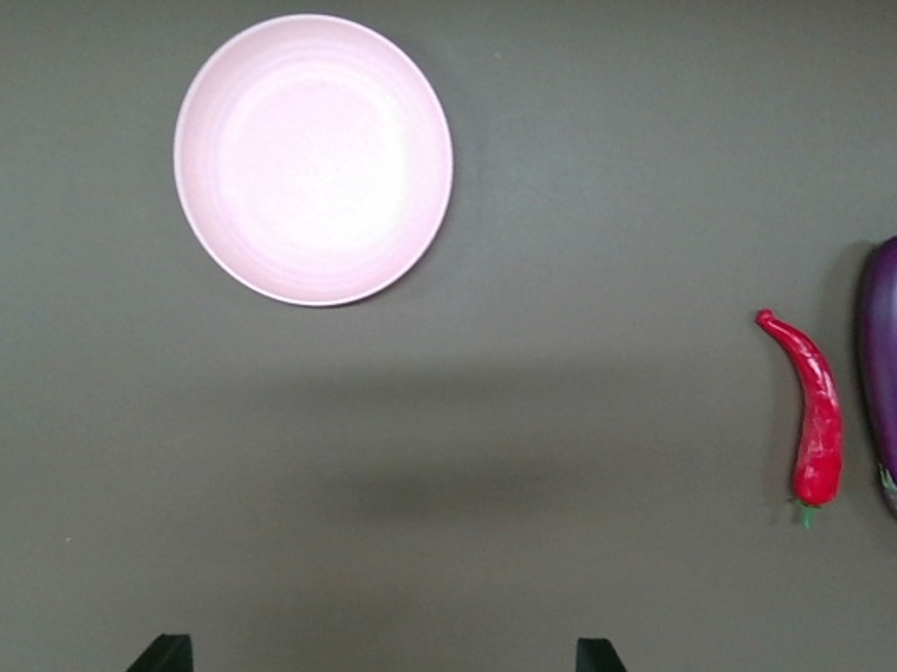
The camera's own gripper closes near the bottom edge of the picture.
gripper-frame offset to the pink plate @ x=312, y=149? Left by 7.4 centimeters; up by 22.0 centimeters; forward by 33.0 centimeters.
